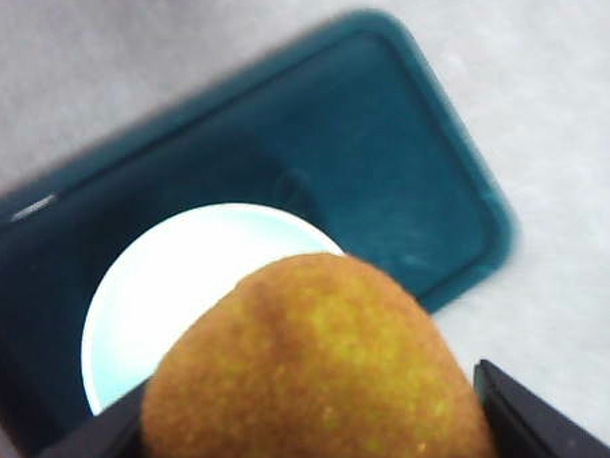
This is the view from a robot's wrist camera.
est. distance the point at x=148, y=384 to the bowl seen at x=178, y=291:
19.6 cm
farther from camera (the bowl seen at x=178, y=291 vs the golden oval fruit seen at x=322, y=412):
the bowl
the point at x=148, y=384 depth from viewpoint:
10.3 cm
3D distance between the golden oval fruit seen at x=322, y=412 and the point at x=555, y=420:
3.9 cm
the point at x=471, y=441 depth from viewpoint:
8.9 cm
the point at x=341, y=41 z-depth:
33.1 cm
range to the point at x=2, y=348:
29.2 cm
